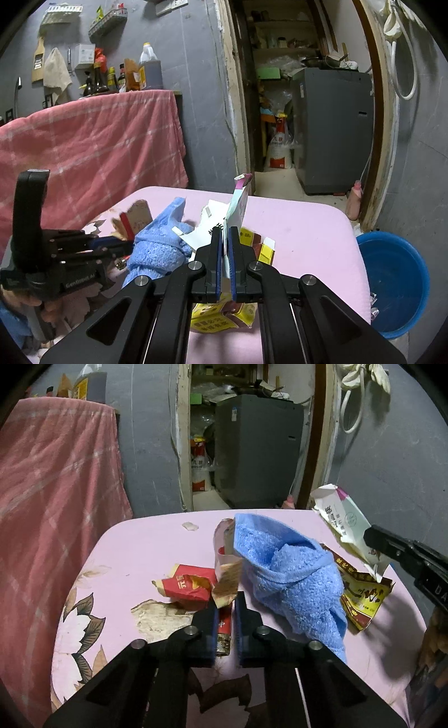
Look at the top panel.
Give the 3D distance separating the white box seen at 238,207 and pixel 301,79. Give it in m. It comes to 1.074 m.
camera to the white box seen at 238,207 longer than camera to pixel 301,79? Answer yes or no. no
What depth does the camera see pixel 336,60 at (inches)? Its depth is about 30.4 in.
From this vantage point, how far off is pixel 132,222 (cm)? 19.1 cm from the camera.
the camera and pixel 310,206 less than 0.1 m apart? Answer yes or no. no
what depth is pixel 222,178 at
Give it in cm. It's roughly 79.8 cm from the lens.
